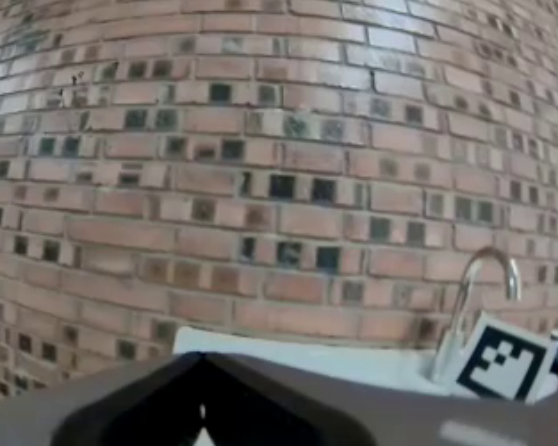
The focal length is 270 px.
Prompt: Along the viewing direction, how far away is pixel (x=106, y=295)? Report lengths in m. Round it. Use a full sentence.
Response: The distance from the camera to pixel (x=106, y=295) is 0.45 meters.

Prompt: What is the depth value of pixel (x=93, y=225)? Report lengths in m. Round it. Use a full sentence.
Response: Measured from the camera, pixel (x=93, y=225) is 0.45 meters away.

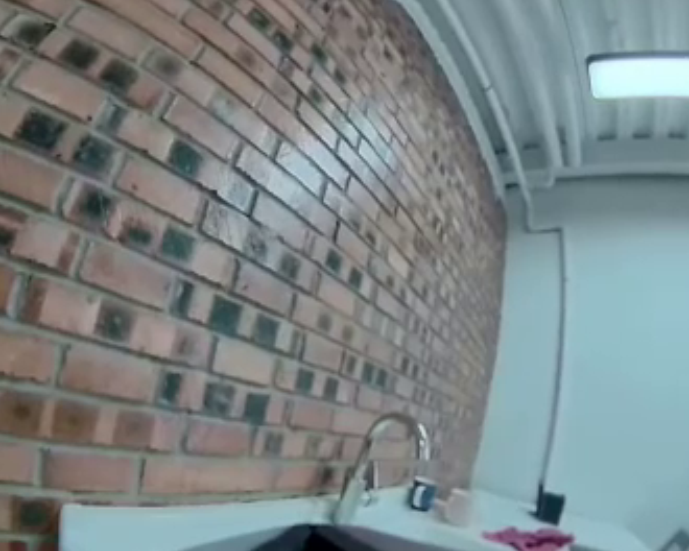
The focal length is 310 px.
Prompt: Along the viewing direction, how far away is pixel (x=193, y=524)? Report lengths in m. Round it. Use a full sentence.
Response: The distance from the camera to pixel (x=193, y=524) is 0.30 meters.

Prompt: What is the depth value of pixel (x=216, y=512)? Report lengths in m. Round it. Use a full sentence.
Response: Measured from the camera, pixel (x=216, y=512) is 0.34 meters away.

